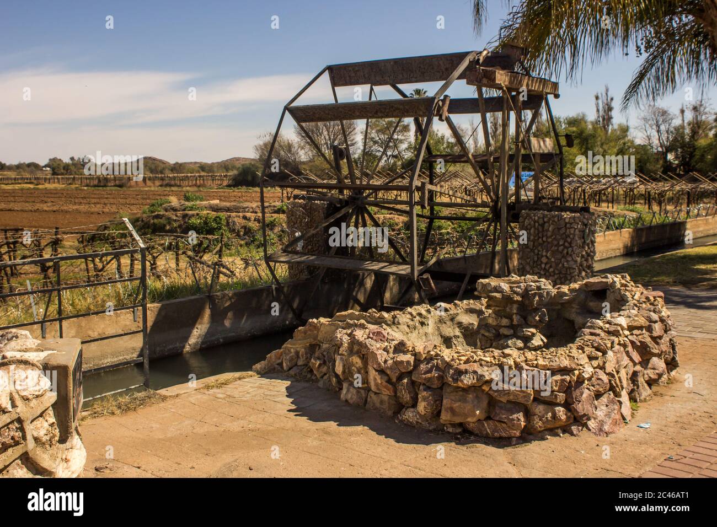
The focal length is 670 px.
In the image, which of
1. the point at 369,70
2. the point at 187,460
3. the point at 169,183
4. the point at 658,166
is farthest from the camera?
the point at 169,183

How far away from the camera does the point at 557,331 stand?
814cm

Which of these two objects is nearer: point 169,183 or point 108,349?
point 108,349

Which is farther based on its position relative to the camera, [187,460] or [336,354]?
[336,354]

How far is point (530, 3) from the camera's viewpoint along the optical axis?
13.4 metres

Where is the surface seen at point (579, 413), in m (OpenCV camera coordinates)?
(1.85, 1.25, 5.56)

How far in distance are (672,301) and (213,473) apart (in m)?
9.37

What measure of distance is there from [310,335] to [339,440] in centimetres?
250

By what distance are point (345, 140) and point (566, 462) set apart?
10300mm

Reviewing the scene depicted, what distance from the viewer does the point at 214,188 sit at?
56.8 metres

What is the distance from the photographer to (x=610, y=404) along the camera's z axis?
5.80 metres

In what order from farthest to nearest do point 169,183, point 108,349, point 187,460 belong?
point 169,183
point 108,349
point 187,460

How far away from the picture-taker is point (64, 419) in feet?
15.0

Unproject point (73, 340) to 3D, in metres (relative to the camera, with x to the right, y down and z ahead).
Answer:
(-2.32, 0.63, 5.41)

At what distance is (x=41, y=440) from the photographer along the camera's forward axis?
4.23 metres

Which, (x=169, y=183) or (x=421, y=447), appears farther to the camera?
(x=169, y=183)

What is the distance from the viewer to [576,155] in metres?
45.5

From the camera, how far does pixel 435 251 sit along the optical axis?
17719 millimetres

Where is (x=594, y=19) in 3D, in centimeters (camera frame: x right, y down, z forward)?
(440, -455, 1241)

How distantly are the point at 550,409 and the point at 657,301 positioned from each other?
3080mm

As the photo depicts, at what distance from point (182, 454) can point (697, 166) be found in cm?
4899

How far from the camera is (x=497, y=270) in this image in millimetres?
18656

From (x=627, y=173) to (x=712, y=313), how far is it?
3082cm
